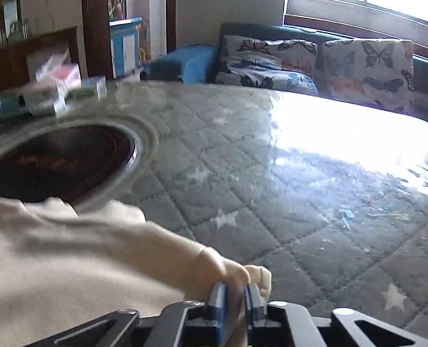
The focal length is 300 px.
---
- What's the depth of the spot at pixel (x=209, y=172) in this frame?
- It's 30.7 cm away.
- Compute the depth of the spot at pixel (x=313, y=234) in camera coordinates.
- Roughly 22.8 cm.
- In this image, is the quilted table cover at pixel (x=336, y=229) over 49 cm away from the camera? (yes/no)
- No
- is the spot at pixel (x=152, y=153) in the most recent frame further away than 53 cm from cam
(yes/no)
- No
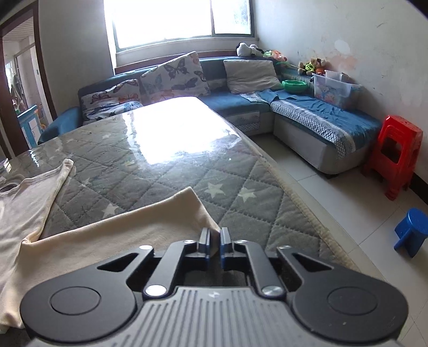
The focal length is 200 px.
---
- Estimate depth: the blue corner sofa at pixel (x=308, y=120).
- The depth is 125.5 cm.
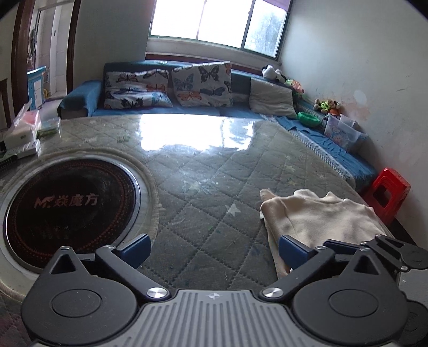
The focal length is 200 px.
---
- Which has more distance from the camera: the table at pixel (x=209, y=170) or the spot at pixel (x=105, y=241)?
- The table at pixel (x=209, y=170), it's more distant.
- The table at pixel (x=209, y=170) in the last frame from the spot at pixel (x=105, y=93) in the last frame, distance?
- My estimate is 165.4 cm.
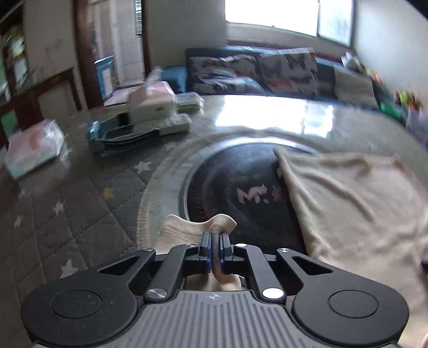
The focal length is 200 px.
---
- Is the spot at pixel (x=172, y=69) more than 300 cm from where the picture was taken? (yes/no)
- No
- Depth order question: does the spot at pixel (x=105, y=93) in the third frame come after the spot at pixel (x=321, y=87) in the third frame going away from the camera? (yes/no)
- No
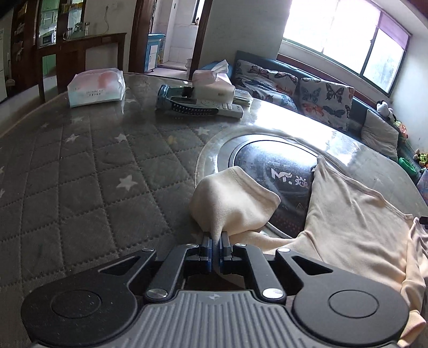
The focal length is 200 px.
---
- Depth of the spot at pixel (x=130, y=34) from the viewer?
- It's 166.6 cm away.
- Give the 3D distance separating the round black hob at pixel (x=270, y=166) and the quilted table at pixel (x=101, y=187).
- Around 24.4 cm, point to point.
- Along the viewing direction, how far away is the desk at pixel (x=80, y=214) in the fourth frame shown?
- Looks like 19.7 cm.
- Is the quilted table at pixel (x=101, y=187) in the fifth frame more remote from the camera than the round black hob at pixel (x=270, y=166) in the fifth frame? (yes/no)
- No
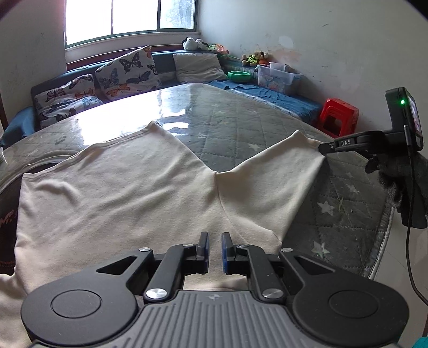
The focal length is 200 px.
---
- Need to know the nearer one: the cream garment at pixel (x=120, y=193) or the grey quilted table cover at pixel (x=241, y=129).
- It's the cream garment.
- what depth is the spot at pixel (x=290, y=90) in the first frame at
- Looks like 163.2 cm.
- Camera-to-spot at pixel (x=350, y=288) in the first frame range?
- Estimated at 18.0 cm.
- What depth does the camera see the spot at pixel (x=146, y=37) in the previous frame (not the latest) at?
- I'd say 180.4 cm.
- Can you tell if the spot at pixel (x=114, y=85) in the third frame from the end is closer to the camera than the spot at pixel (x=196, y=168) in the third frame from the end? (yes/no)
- No
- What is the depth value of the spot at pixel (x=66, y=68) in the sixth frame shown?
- It's roughly 140.5 cm from the lens.
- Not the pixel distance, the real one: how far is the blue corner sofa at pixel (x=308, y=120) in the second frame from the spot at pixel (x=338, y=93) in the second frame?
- Around 54.6 cm, point to point.
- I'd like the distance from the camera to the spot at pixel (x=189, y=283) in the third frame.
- Maybe 18.8 cm.
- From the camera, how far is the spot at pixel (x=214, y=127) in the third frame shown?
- I'd say 52.6 cm.
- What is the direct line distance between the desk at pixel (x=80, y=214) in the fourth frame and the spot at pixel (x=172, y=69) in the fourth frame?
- Around 165.3 cm, point to point.
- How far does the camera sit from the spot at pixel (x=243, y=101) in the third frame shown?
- 212.0 cm from the camera.
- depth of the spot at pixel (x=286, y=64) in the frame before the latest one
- Close to 172.1 cm.
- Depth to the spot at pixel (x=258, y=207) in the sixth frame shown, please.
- Close to 21.8 cm.
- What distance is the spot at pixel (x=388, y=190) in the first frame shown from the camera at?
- I'd say 28.2 cm.
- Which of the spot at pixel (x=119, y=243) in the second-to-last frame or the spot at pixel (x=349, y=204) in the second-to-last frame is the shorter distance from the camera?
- the spot at pixel (x=119, y=243) in the second-to-last frame
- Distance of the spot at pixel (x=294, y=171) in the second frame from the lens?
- I'd say 137.0 cm.
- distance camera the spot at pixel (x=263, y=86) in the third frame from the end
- The camera is 166.8 cm from the spot at pixel (x=263, y=86) in the third frame from the end.
